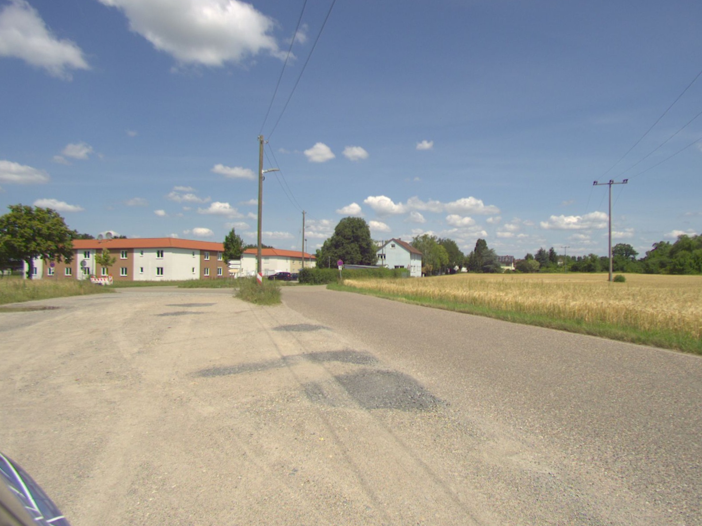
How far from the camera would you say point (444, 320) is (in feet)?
38.9

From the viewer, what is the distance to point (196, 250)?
260 feet

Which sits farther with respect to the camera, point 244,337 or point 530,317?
point 530,317

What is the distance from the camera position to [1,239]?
56020 millimetres

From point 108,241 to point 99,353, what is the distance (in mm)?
81795

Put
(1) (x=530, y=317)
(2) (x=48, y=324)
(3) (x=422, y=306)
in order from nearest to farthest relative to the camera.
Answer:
1. (1) (x=530, y=317)
2. (2) (x=48, y=324)
3. (3) (x=422, y=306)

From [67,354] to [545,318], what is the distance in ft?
33.7

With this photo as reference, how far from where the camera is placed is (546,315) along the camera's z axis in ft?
40.3

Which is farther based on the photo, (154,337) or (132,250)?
(132,250)

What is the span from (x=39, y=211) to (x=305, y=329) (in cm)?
5961

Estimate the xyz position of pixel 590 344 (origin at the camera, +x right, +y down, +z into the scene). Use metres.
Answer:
(4.24, 1.40, 7.66)

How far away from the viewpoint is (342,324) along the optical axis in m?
11.9

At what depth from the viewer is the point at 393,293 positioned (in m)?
25.0

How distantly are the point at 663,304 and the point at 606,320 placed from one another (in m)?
1.30

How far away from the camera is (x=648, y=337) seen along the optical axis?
7780 millimetres

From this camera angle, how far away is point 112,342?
9668 mm

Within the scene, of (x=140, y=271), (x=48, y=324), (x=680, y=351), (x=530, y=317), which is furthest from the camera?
(x=140, y=271)

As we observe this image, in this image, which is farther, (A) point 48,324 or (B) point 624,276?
(B) point 624,276

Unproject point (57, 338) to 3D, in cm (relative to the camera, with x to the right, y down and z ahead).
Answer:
(-679, 170, 1054)

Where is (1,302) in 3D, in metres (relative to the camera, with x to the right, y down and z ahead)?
(-17.43, 1.90, 22.83)

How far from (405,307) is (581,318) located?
6433mm

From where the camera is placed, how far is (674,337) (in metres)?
7.49

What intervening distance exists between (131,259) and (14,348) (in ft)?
239
